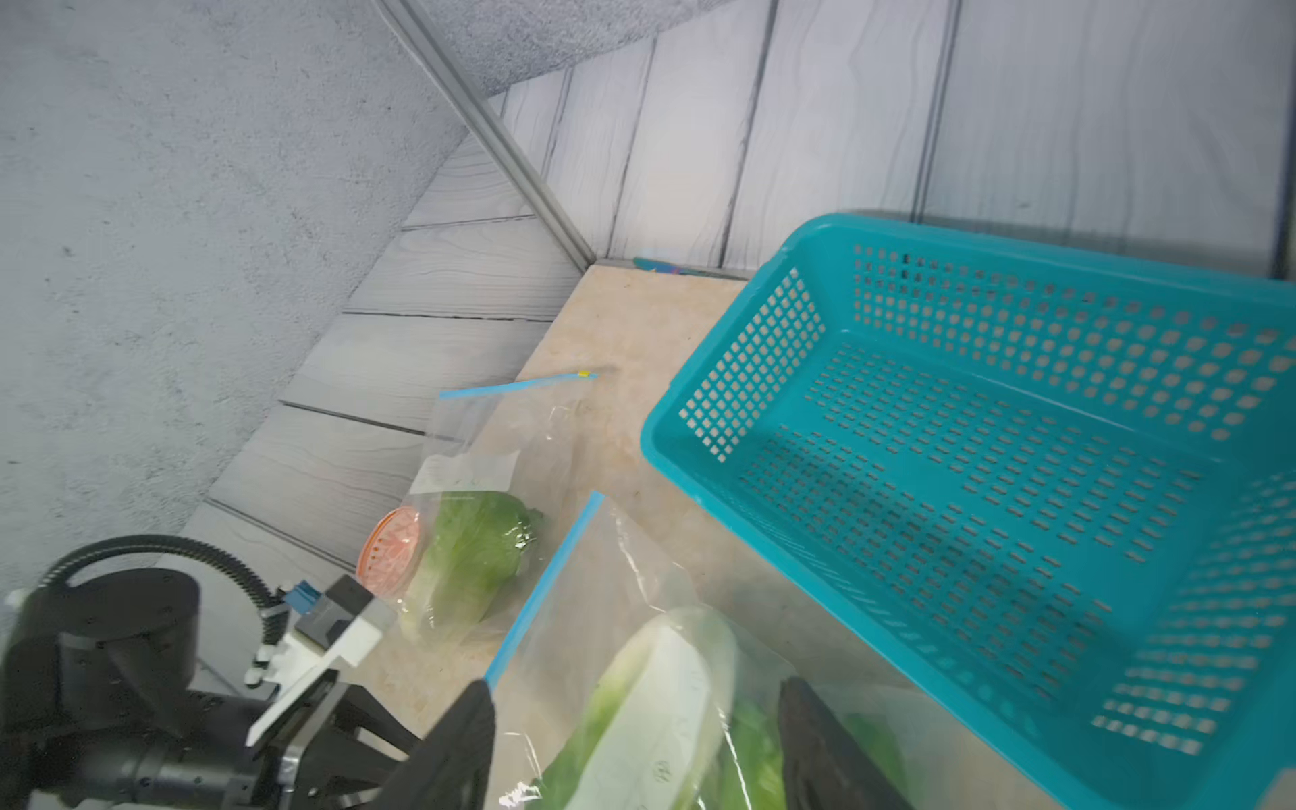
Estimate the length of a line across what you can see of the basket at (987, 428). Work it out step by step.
Physical span ≈ 25.7 cm
Edges: (951, 712), (1023, 243)
Span in the image = √((1023 - 951)² + (712 - 243)²) = 474 px
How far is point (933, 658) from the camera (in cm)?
24.5
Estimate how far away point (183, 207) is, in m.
0.435
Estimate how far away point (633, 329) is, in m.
0.602
